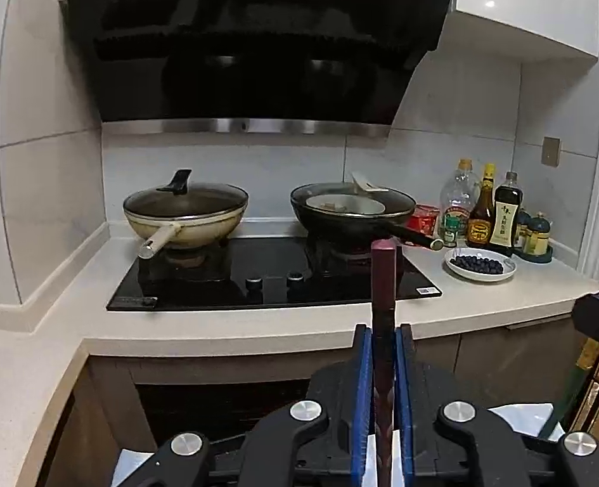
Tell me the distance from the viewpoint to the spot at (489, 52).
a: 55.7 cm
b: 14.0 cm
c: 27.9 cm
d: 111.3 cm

d

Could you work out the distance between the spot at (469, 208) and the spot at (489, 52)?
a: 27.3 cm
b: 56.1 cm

b

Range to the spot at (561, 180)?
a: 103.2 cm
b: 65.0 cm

a

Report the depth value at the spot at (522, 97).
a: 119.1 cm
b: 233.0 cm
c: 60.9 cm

a

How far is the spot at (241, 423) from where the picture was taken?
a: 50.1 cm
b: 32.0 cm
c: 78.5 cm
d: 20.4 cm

c

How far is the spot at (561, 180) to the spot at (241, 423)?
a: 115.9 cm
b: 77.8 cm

a

